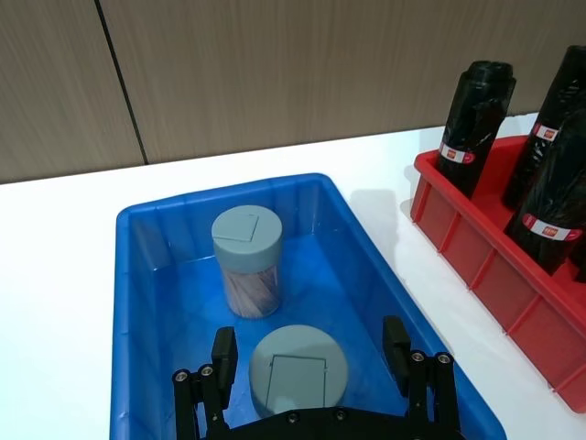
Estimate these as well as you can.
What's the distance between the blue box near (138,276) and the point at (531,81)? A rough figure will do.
It's about 612 mm.
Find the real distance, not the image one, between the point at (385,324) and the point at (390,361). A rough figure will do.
It's about 17 mm.
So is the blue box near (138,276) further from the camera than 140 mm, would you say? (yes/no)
yes
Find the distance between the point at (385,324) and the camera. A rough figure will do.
175 mm from the camera.
